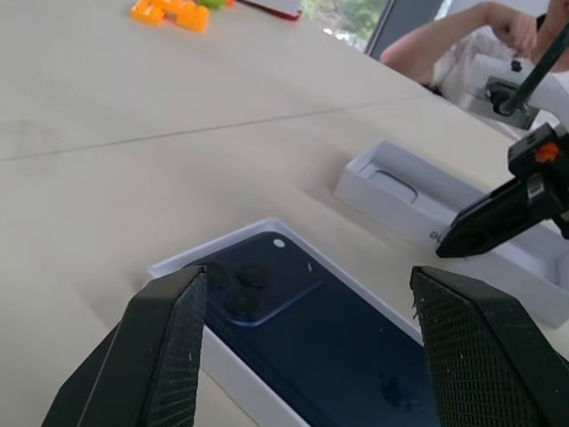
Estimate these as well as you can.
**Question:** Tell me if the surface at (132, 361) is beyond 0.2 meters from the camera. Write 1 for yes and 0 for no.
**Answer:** 0

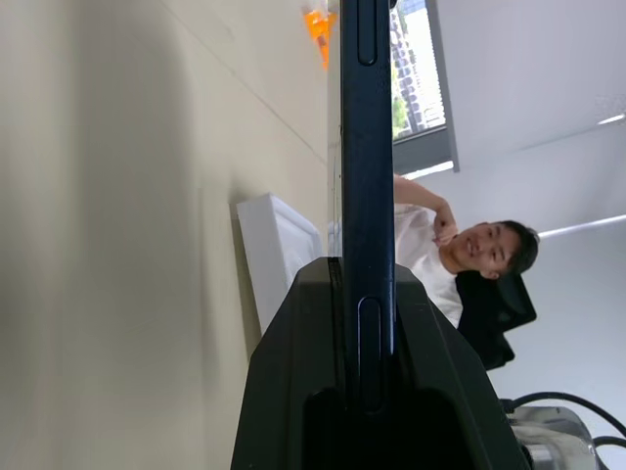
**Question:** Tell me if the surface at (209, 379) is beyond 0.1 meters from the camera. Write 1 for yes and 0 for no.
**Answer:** 1

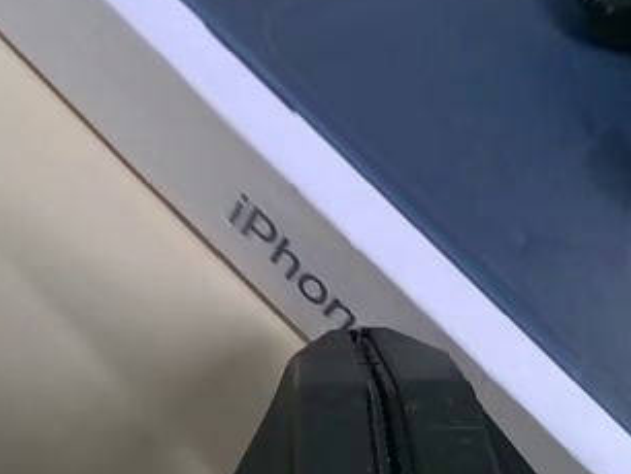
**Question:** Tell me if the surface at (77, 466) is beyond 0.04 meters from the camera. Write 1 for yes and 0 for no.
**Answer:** 1

